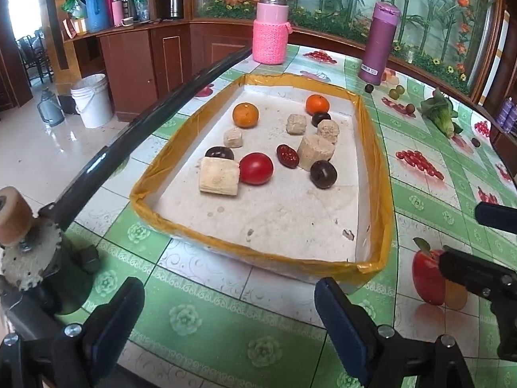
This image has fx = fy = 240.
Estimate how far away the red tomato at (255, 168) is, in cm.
21.9
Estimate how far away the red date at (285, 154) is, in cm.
24.9
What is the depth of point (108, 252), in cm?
18.2
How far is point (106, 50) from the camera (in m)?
1.196
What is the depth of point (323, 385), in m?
0.122
